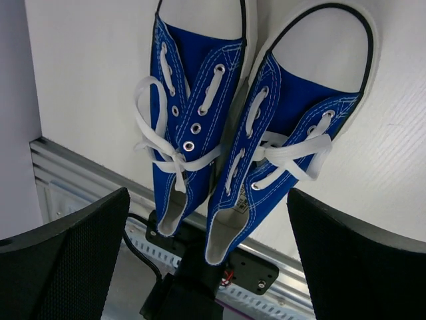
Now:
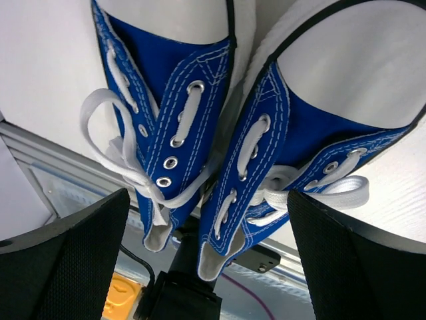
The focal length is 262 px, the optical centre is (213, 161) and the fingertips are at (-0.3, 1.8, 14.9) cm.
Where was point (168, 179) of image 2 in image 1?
[192, 143]
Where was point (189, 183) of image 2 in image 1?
[206, 152]
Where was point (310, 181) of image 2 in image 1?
[298, 141]
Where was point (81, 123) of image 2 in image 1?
[133, 97]
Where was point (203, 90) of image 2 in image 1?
[224, 72]
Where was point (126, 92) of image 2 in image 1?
[168, 79]
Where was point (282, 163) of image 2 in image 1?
[277, 131]
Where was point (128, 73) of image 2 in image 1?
[173, 63]
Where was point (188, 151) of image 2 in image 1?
[209, 122]
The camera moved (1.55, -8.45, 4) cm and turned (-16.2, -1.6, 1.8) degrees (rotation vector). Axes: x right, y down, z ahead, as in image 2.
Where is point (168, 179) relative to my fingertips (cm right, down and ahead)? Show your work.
In image 1: (192, 143)
Lens distortion: small
Without the rotation = (192, 143) rotated by (16.2, 1.6, -1.8) degrees = (197, 66)
Shift in y = 66 - 179 = -113 px
Pixels from centre = 66 - 161 = -95 px
Depth = (focal length * move down - pixels from centre * move ahead) / shift = (262 * (-8.45) - (-95) * 4) / (-113) = (-2213.9 - (-380)) / (-113) = -1833.9 / (-113) = 16.2 cm
Right of the camera = (x - centre x) * depth / focal length = (168 - 213) * 16.2 / 262 = -2.8 cm
Down from the camera = (y - centre y) * depth / focal length = (179 - 161) * 16.2 / 262 = 1.1 cm
Offset = (right, down, depth) - fingertips = (-2.8, 1.1, 16.2) - (-0.3, 1.8, 14.9) = (-2.5, -0.7, 1.3) cm
If I closed now, would that point be between the fingertips? maybe
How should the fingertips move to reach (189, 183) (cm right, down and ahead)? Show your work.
In image 1: (206, 152)
Lens distortion: small
Without the rotation = (206, 152) rotated by (16.2, 1.6, -1.8) degrees = (212, 75)
Shift in y = 75 - 183 = -108 px
Pixels from centre = 75 - 161 = -86 px
Depth = (focal length * move down - pixels from centre * move ahead) / shift = (262 * (-8.45) - (-86) * 4) / (-108) = (-2213.9 - (-344)) / (-108) = -1869.9 / (-108) = 17.3 cm
Right of the camera = (x - centre x) * depth / focal length = (189 - 213) * 17.3 / 262 = -1.6 cm
Down from the camera = (y - centre y) * depth / focal length = (183 - 161) * 17.3 / 262 = 1.5 cm
Offset = (right, down, depth) - fingertips = (-1.6, 1.5, 17.3) - (-0.3, 1.8, 14.9) = (-1.3, -0.3, 2.4) cm
If I closed now, would that point be between the fingertips? no
